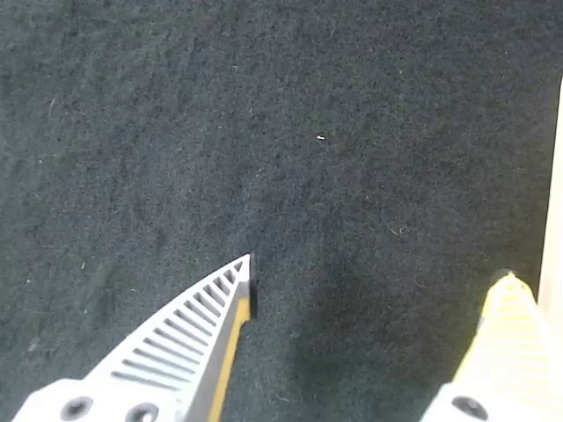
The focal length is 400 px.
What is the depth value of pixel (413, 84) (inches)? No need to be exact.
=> Close to 7 inches.
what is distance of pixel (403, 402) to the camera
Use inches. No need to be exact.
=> Somewhere near 5 inches.
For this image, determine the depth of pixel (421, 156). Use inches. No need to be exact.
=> It's about 6 inches away.
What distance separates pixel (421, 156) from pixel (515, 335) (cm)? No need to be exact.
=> Approximately 8 centimeters.
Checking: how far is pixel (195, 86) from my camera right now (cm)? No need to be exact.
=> Estimated at 18 centimeters.
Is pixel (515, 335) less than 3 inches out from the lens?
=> no
